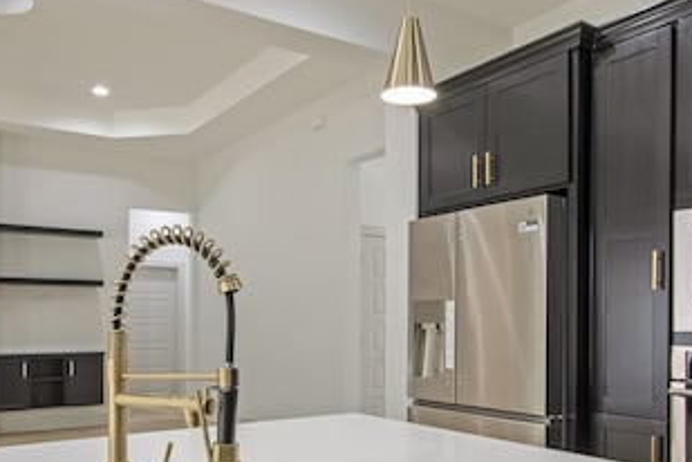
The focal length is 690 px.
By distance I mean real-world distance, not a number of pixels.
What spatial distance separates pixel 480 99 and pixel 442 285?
899mm

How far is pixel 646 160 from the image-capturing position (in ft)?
8.68

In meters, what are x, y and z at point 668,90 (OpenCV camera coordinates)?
(1.19, -0.51, 2.60)

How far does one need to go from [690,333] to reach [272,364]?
13.4 feet

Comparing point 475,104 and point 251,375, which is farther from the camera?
point 251,375

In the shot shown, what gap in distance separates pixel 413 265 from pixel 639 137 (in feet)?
4.22

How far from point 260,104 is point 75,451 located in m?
4.37

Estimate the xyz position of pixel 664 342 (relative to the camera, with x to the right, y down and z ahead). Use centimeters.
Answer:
(117, 41, 250)

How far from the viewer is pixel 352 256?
17.1ft

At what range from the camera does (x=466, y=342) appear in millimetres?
3154

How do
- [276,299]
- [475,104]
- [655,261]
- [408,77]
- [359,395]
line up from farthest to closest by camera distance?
[276,299] → [359,395] → [475,104] → [655,261] → [408,77]

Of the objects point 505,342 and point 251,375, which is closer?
point 505,342

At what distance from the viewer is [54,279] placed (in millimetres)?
6825

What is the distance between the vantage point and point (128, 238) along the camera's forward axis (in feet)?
24.4

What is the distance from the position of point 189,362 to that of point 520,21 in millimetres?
5011

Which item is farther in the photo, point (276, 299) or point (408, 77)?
point (276, 299)

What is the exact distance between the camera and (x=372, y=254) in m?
5.99

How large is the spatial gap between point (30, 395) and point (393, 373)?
4.12 meters

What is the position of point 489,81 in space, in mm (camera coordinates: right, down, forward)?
(672, -681, 3317)

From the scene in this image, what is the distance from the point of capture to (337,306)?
5.25 meters

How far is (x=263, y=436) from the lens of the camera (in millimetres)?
1734

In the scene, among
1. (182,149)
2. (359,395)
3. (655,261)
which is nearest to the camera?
(655,261)

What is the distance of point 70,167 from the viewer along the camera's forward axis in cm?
710
